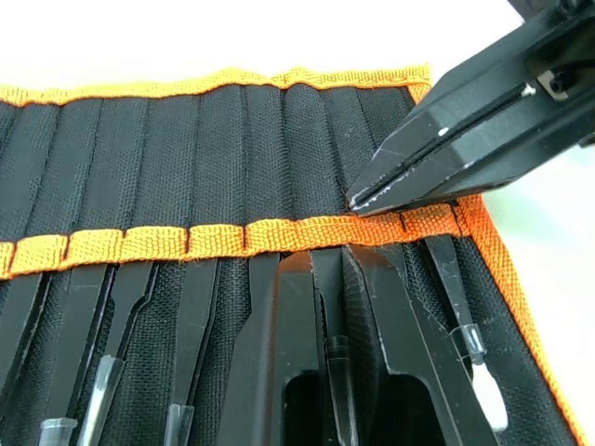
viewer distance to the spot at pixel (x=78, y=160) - 12.2cm.
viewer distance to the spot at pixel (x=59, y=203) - 11.3cm.
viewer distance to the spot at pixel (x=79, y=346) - 9.2cm.
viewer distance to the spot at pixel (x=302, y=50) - 15.4cm.
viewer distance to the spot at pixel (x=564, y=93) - 8.8cm.
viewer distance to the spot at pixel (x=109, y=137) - 12.9cm.
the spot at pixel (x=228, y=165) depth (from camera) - 12.1cm.
